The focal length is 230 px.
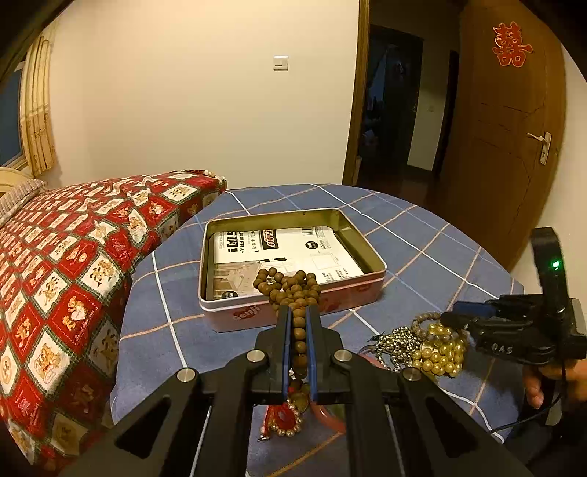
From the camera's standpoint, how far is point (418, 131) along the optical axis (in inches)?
94.82

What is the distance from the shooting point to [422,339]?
19.7 centimetres

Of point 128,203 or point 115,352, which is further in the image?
point 128,203

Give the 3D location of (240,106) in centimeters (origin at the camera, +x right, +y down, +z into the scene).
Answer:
(-35.0, -92.3, 117.5)

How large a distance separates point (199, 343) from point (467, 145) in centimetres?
161.0

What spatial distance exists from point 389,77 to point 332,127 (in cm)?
196.0

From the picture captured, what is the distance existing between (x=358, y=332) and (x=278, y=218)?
0.634 ft

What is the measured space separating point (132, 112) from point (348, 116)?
1.629 meters

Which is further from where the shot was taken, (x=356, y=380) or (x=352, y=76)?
(x=352, y=76)

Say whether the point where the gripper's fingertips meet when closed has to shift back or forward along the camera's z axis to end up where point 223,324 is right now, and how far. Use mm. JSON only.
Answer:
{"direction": "forward", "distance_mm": 77}

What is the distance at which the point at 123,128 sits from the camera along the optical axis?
1.241 meters

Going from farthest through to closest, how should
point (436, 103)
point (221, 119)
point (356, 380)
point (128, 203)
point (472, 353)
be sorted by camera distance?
point (436, 103) → point (221, 119) → point (128, 203) → point (472, 353) → point (356, 380)

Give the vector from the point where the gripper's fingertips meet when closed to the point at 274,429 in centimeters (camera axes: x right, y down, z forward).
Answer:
(-1.7, 10.1, 0.4)

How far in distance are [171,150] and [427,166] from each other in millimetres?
3166

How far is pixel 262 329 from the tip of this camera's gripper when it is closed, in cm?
11.0

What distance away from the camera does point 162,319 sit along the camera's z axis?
0.686 ft

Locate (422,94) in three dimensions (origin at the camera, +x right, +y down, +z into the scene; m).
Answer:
(1.650, -2.067, 2.066)

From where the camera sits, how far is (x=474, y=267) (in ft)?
0.969

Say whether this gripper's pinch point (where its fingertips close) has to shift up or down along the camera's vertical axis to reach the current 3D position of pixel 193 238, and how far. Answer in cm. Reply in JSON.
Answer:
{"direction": "up", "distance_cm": 5.7}

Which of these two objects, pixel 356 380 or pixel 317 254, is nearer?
pixel 356 380

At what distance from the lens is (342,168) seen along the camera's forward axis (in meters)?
1.385

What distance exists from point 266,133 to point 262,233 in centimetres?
120.1

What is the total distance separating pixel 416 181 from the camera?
280.6cm

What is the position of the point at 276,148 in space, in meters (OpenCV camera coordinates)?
(-0.126, -0.672, 1.343)

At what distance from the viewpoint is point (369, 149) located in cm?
273.3

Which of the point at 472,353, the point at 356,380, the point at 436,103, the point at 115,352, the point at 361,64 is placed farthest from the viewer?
the point at 436,103

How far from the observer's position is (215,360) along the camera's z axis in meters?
0.187
